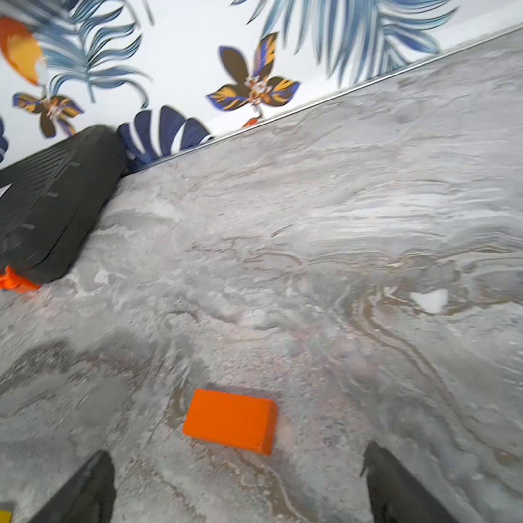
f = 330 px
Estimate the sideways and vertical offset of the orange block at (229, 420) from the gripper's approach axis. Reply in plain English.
The alignment correction needed for the orange block at (229, 420) in the gripper frame is 0.010 metres left and 0.081 metres down.
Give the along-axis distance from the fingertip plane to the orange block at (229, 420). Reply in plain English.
The along-axis distance from the fingertips to the orange block at (229, 420) works out to 0.089 metres.
